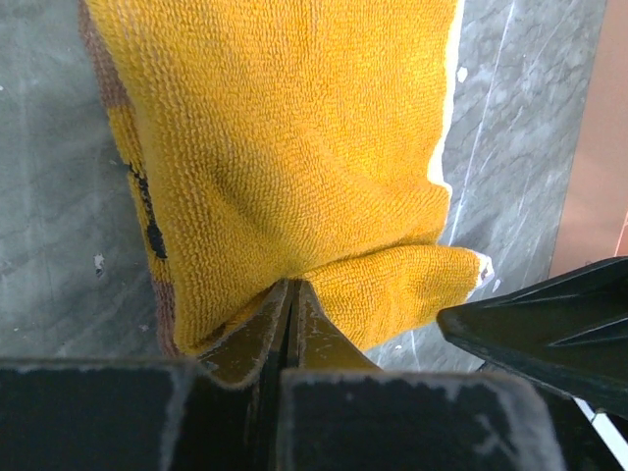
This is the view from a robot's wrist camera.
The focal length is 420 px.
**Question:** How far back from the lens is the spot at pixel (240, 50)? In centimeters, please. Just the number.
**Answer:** 10

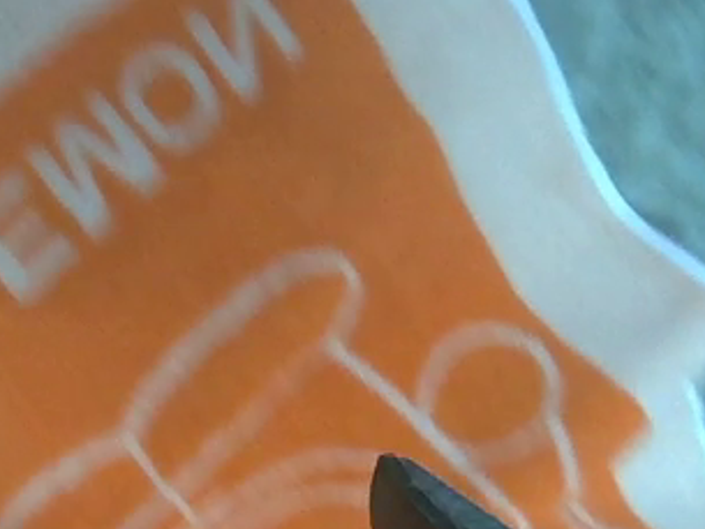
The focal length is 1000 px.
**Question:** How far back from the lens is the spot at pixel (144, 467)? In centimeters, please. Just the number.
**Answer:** 29

